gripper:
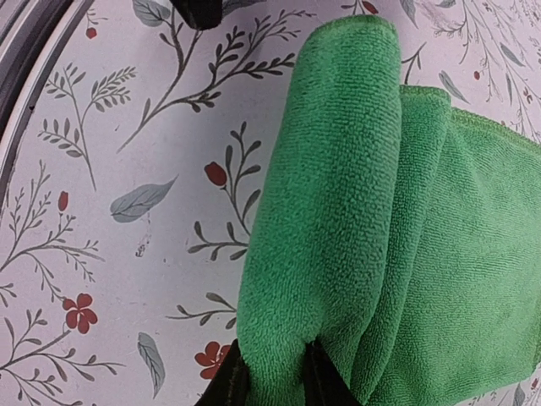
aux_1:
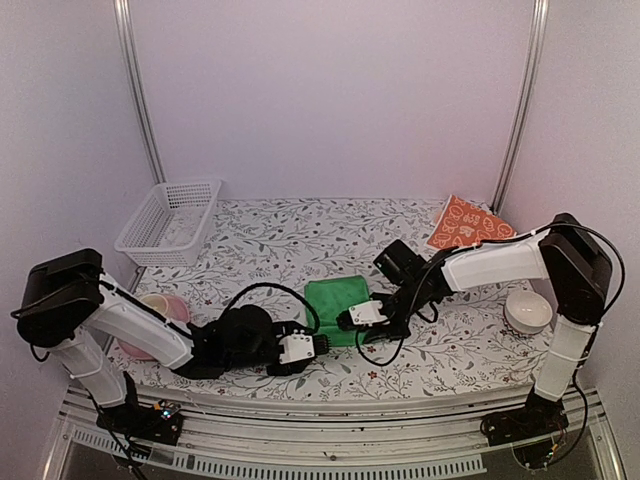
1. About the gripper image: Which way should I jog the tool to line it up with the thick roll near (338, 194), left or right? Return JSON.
{"estimate": "right"}
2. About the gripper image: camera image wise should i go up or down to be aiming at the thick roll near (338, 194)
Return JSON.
{"estimate": "up"}
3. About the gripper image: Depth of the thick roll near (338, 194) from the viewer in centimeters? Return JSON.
{"estimate_cm": 8.0}
